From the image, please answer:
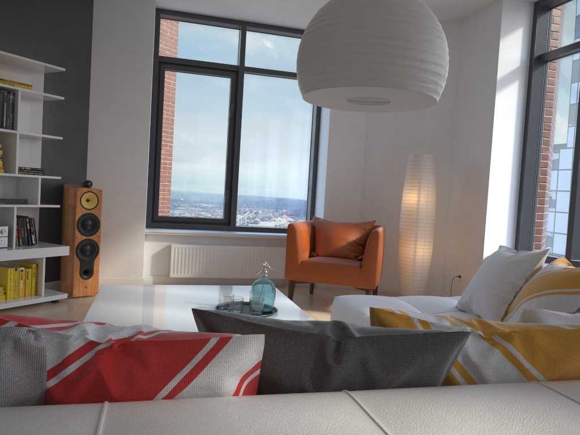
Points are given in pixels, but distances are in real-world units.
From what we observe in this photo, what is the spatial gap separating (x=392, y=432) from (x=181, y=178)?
5.25m

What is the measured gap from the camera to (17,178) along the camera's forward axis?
442cm

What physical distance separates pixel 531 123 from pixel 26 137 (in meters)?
4.62

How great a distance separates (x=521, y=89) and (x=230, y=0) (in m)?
2.99

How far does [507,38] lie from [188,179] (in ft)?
11.8

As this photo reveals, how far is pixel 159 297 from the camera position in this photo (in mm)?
2840

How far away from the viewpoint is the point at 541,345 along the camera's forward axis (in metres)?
1.06

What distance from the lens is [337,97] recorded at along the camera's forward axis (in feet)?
6.50

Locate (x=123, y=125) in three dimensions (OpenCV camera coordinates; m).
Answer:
(-1.69, -0.94, 5.12)

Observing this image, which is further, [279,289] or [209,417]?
[279,289]

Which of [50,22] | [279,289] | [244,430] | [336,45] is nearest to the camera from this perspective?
[244,430]

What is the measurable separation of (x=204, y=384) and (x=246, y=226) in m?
5.10

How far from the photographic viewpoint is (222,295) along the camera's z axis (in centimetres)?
257

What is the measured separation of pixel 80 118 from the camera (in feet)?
16.2

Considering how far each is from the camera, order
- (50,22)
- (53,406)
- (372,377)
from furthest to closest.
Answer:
(50,22) → (372,377) → (53,406)

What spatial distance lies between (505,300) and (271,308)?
1261 mm

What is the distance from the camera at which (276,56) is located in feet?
19.5

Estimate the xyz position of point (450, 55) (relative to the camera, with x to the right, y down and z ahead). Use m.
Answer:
(1.70, -1.72, 5.32)

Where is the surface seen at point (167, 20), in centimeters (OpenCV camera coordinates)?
(-136, -220, 561)

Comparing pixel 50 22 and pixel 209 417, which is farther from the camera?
pixel 50 22

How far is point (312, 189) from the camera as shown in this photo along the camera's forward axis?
6.04m

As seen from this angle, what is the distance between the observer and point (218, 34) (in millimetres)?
5765

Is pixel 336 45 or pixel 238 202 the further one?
pixel 238 202
